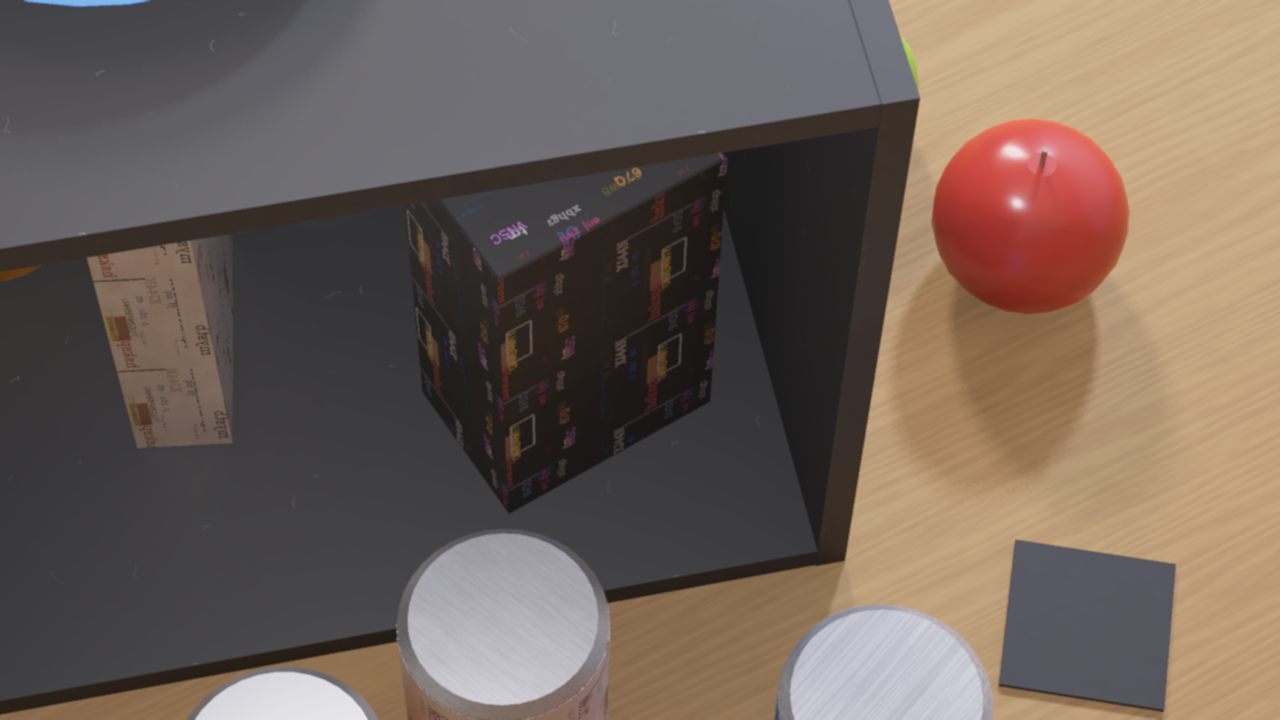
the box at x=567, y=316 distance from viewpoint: 105.5 centimeters
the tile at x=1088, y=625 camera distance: 114.0 centimeters
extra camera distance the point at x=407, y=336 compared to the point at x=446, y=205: 17.2 centimeters
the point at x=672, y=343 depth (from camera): 111.9 centimeters
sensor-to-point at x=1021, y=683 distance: 112.7 centimeters
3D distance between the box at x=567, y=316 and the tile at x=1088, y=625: 24.8 centimeters
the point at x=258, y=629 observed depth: 112.4 centimeters
